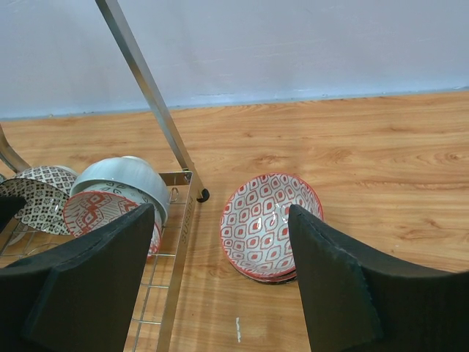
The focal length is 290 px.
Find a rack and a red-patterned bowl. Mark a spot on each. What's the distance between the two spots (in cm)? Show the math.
Rack: at (150, 330), depth ≈ 34.3 cm
Red-patterned bowl: at (254, 218), depth ≈ 36.0 cm
Gap across the image ≈ 18.5 cm
Depth gap = 36.0 - 34.3 = 1.7 cm
Distance = √(gap across the image² + depth gap²) = √(18.5² + 1.7²) = 18.6 cm
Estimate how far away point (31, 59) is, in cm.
60.5
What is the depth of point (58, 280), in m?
0.068
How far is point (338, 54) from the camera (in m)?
0.508
